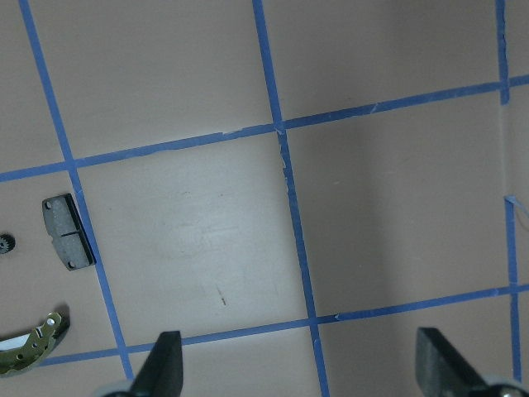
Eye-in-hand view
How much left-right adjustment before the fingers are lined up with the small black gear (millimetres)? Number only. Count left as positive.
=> 322
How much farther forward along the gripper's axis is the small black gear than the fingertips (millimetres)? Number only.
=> 287
